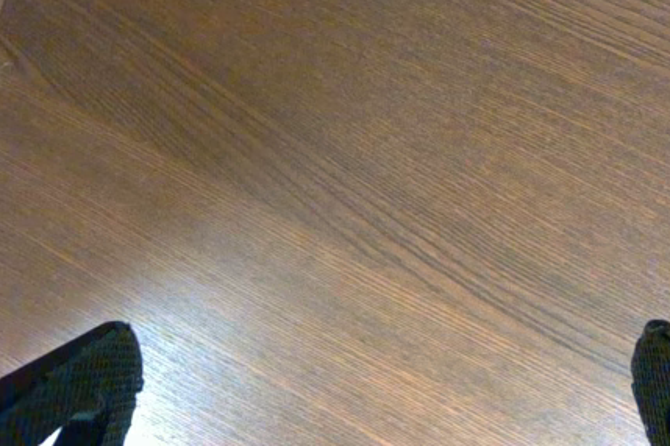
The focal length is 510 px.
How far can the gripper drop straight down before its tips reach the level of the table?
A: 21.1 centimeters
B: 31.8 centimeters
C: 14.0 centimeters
A
